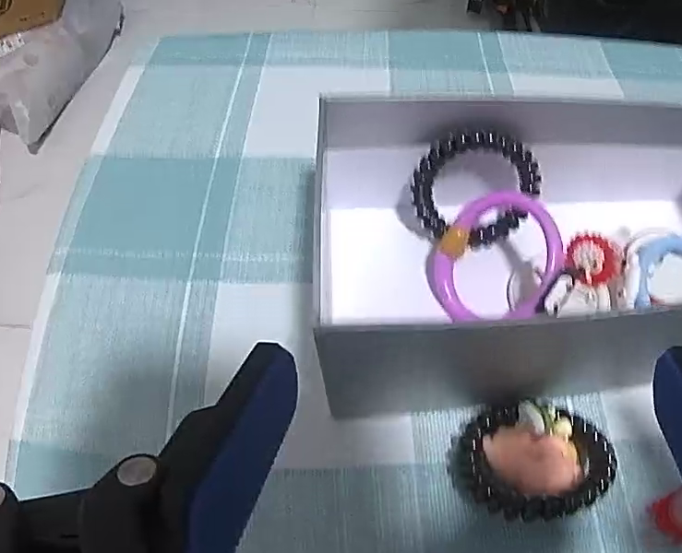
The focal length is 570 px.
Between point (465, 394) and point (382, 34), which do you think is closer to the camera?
point (465, 394)

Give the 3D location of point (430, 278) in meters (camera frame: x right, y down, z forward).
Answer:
(0.036, 0.001, 0.228)

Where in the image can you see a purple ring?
[497,257]

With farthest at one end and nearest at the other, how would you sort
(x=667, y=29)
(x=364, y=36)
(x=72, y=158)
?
(x=72, y=158) → (x=667, y=29) → (x=364, y=36)

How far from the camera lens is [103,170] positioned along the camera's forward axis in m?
0.264

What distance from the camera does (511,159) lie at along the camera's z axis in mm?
213

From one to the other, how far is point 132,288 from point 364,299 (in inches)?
3.80

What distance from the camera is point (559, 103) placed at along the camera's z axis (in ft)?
0.658

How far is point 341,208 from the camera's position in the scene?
246mm

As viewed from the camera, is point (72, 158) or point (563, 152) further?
point (72, 158)

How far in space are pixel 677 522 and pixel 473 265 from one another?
0.130m

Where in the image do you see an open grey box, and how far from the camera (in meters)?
(567, 358), 0.165 meters

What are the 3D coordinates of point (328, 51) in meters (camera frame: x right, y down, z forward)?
(-0.011, -0.132, 0.320)

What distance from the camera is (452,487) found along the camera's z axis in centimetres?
17.9

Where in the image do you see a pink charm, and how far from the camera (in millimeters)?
[536,460], 162 millimeters

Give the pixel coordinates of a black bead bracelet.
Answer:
(474,174)

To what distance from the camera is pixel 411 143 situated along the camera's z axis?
21.7 centimetres

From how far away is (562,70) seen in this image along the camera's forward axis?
31.0 cm

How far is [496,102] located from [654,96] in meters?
0.167

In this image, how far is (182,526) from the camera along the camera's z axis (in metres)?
0.072

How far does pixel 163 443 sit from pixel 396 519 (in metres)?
0.084
